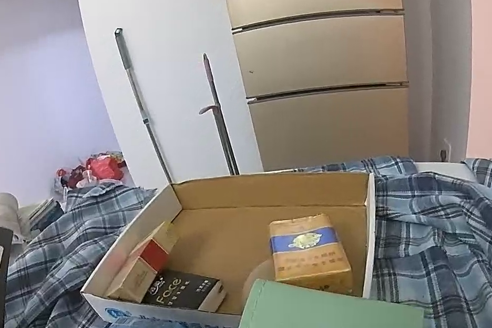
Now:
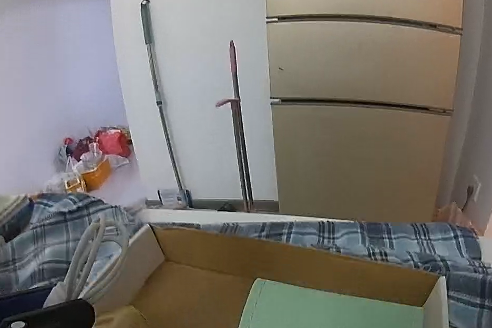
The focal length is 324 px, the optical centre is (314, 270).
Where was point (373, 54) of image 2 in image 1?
[329, 45]
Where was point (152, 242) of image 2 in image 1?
[171, 196]
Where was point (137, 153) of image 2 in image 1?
[131, 171]
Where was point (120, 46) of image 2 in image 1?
[101, 74]
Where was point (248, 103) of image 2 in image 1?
[227, 107]
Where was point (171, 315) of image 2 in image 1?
[192, 236]
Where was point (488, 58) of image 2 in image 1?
[438, 30]
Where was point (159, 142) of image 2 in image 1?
[150, 157]
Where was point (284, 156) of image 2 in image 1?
[266, 147]
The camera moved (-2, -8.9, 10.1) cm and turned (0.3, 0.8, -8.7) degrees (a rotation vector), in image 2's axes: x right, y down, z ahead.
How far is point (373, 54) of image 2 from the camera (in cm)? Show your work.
Same point in image 1: (329, 45)
Lens distortion: too large to triangulate
Depth ≈ 69.8 cm
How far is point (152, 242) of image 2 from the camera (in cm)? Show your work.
Same point in image 1: (171, 196)
Lens distortion: too large to triangulate
Depth ≈ 25.2 cm
